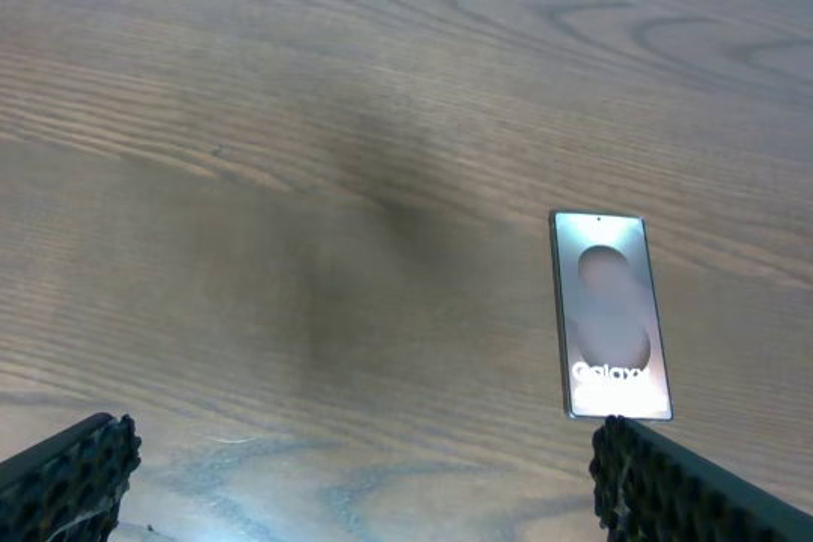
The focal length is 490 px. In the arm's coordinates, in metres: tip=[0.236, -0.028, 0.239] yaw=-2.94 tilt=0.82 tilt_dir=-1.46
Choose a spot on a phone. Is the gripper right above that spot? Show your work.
Phone: at (607, 313)
Going straight down, the gripper lands at: (323, 453)
Offset right in the picture ≈ 0.217 m
Offset up in the picture ≈ 0.104 m
Picture right, in the arm's axes = (cos(yaw), sin(yaw)) = (cos(-2.94), sin(-2.94)) = (-0.980, -0.200)
Picture up, in the arm's axes = (-sin(yaw), cos(yaw)) = (0.200, -0.980)
Move = offset right × picture right + offset up × picture up = 0.217 × (-0.980, -0.200) + 0.104 × (0.200, -0.980) = (-0.192, -0.145) m
Goal = tip + move = (0.236, -0.028) + (-0.192, -0.145) = (0.044, -0.173) m
Distance to move = √((-0.192)² + (-0.145)²) = 0.241 m
Lined up (within 0.02 m)? 0.241 ≥ 0.02, so no
